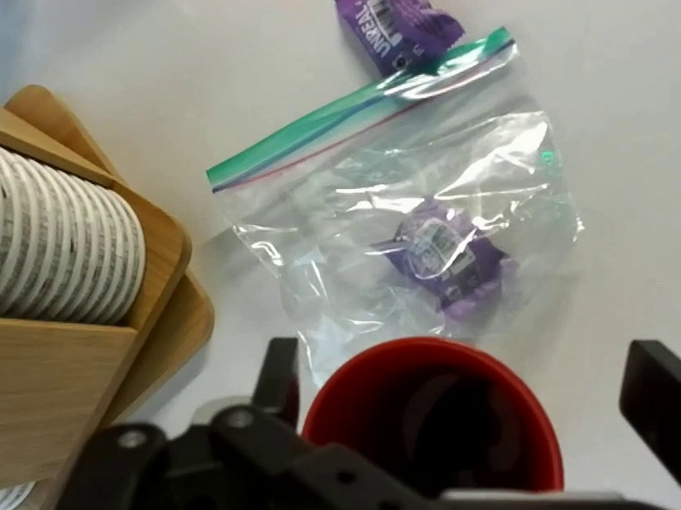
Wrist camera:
### Does a 70mm opening suffice to grasp the purple-wrapped sweet near 441,251 across its width?
1. No 2. Yes
2. Yes

### Give an estimate of the overall length of the purple-wrapped sweet near 441,251.
1. 59mm 2. 29mm
1. 59mm

